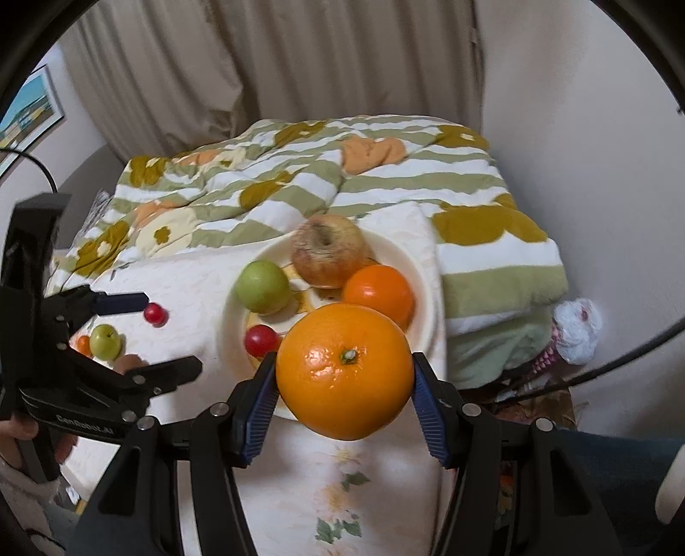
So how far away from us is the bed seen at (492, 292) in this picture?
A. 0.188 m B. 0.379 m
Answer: B
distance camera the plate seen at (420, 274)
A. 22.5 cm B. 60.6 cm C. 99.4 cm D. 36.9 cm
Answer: A
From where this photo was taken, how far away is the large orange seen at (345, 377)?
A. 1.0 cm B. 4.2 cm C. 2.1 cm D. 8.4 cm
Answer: D
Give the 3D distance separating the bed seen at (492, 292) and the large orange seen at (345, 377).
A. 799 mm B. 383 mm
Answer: B
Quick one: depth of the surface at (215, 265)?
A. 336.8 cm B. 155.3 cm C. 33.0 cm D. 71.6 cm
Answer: C
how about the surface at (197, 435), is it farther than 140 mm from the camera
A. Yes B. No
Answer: B
